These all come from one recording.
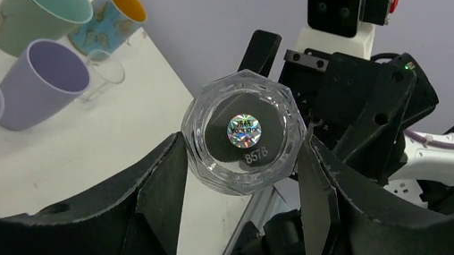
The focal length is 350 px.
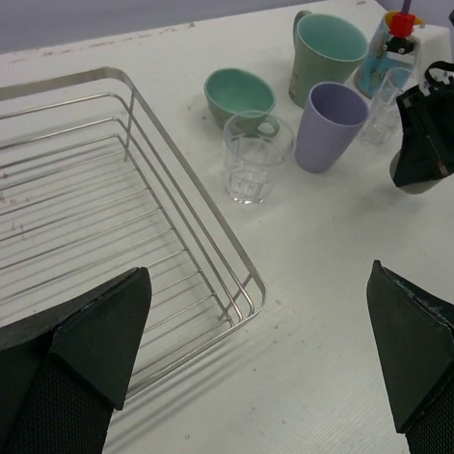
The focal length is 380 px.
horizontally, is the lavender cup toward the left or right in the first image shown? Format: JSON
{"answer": "left"}
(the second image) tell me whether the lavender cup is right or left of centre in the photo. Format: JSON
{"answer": "right"}
